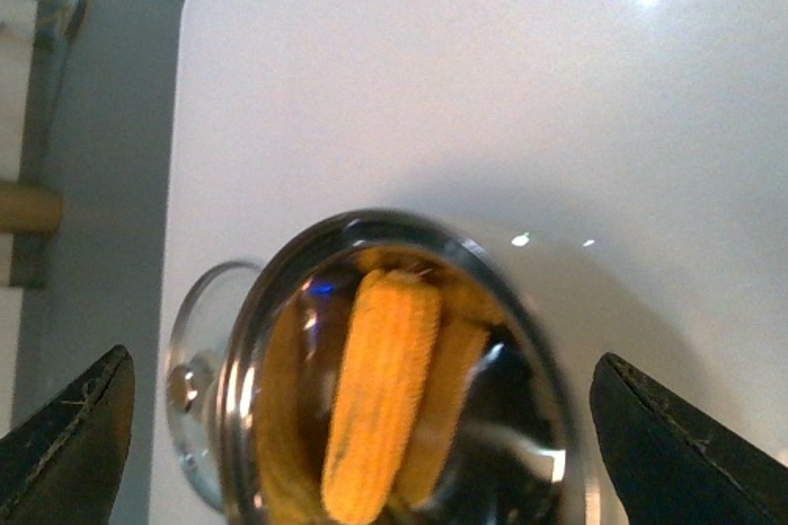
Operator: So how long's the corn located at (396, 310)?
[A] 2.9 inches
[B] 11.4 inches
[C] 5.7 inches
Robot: C
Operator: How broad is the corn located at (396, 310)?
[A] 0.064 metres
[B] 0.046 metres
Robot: B
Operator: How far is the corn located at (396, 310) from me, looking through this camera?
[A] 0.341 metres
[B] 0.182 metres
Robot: A
